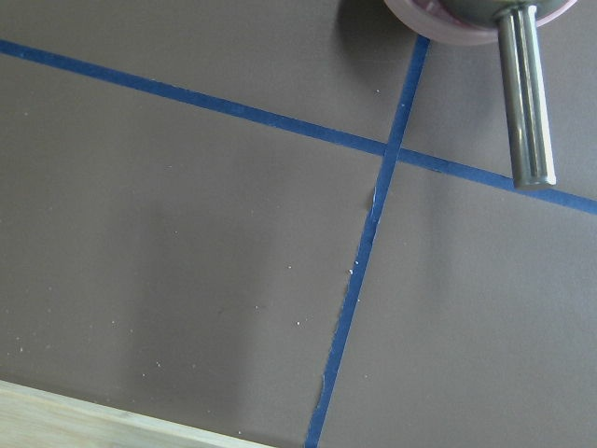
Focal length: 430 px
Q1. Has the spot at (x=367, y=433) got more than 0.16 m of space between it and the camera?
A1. Yep.

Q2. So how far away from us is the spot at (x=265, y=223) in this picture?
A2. 0.328 m.

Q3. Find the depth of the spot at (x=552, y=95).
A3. 0.327 m.

